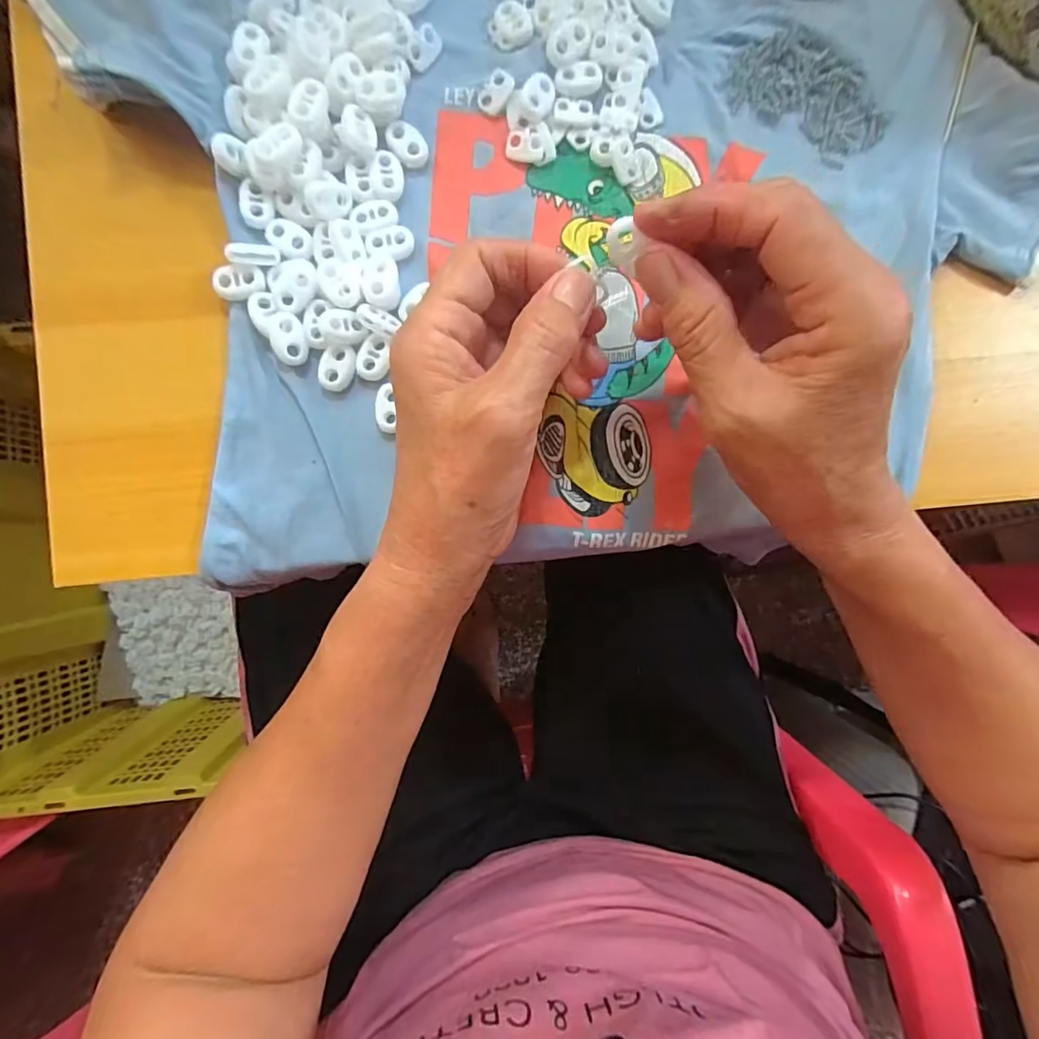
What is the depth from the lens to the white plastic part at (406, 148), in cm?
25.2
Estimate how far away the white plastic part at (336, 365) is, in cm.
24.7
